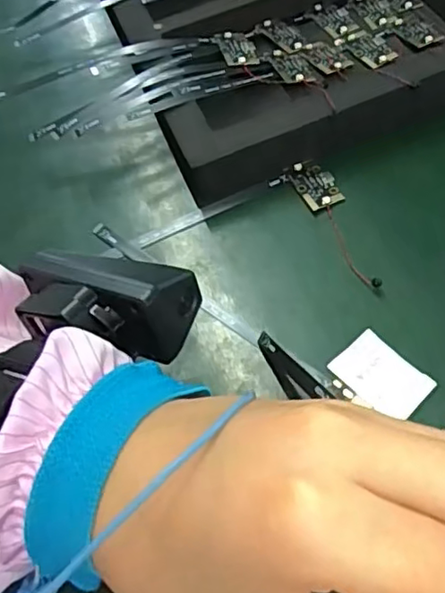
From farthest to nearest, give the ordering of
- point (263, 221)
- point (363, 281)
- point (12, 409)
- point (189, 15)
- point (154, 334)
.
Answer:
point (189, 15), point (263, 221), point (363, 281), point (154, 334), point (12, 409)

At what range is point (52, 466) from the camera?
0.576 ft

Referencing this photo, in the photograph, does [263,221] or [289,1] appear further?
[289,1]

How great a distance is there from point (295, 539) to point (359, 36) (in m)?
0.346

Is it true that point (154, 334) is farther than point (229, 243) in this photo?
No

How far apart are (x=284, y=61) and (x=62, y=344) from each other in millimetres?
257

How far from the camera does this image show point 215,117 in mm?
337

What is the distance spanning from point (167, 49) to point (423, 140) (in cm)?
17.1

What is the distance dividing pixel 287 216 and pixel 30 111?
19.9cm

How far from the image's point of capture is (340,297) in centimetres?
30.1

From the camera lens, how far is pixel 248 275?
0.319 meters

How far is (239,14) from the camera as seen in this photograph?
388mm

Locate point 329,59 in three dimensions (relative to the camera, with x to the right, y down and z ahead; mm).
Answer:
(70, -155, 372)

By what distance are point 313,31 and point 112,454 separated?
32.8 centimetres

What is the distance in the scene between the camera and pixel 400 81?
32.7 cm

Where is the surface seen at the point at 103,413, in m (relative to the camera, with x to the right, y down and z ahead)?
(-0.035, 0.034, 0.188)

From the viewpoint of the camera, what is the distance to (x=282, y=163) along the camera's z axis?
0.340 m

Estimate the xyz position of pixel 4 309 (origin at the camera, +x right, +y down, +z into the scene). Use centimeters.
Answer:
(-9.0, 0.4, 25.6)

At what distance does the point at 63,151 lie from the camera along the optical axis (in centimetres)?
37.8

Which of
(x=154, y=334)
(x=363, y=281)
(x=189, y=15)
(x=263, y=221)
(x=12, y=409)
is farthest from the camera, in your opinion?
(x=189, y=15)

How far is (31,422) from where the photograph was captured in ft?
0.617

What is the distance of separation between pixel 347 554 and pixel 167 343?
116mm

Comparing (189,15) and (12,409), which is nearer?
(12,409)
